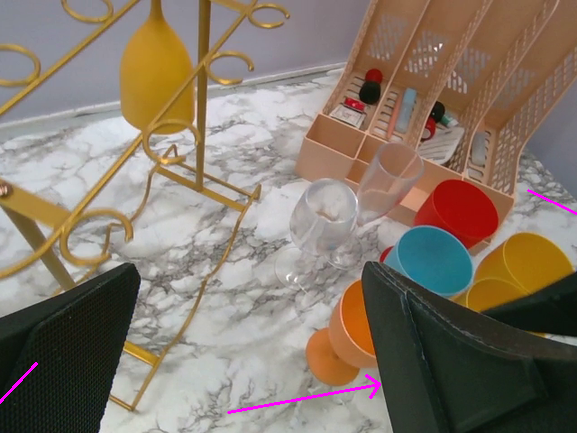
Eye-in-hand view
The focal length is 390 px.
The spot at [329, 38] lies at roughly 79 cm from the camera.
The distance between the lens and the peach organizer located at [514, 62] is 63 cm.
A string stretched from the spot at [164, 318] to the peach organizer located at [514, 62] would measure 65 cm.
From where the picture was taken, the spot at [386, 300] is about 12 cm away.
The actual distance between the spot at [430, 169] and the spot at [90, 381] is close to 59 cm.
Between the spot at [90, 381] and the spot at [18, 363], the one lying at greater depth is the spot at [90, 381].
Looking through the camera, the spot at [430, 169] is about 62 cm away.
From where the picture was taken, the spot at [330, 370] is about 50 cm away.
